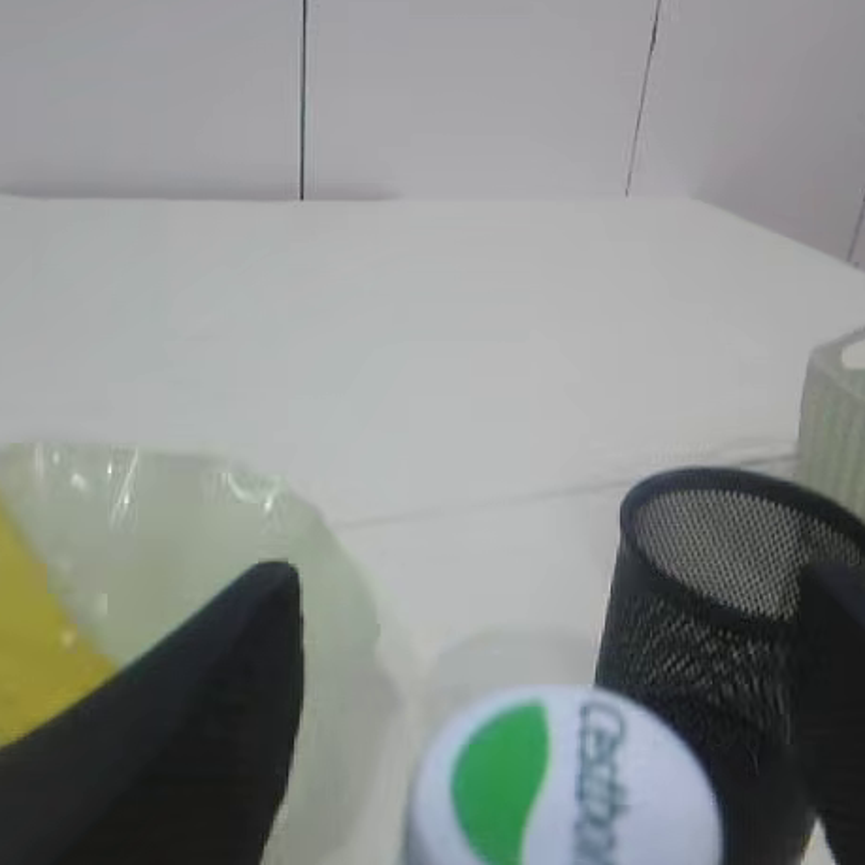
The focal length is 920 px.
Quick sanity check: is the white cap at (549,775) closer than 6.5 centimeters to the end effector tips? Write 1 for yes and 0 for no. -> 1
